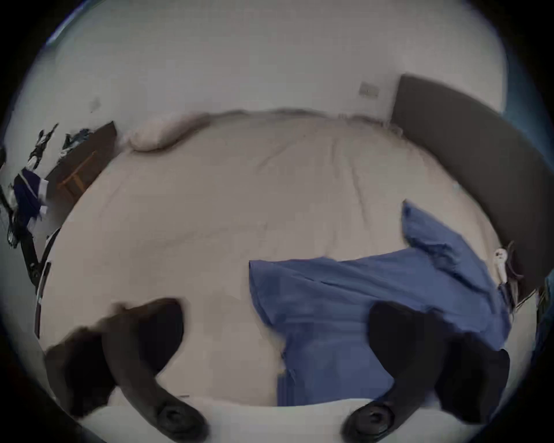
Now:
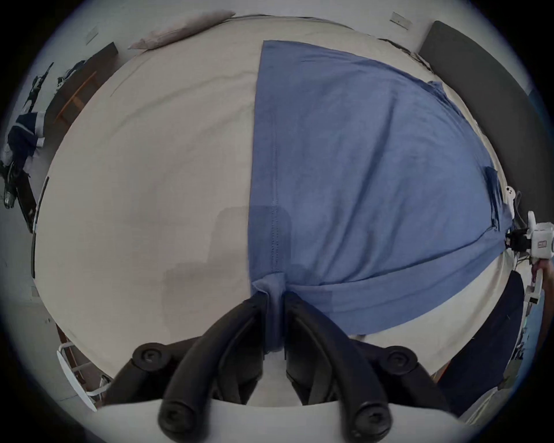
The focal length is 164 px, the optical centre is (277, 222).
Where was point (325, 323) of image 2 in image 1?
on the gripper
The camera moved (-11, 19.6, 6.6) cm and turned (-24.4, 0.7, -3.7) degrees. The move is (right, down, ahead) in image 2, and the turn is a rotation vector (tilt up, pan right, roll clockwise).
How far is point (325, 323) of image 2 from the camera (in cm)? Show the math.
Match in image 1: it moves with the camera, so can't triangulate
Depth ~ 6.8 cm
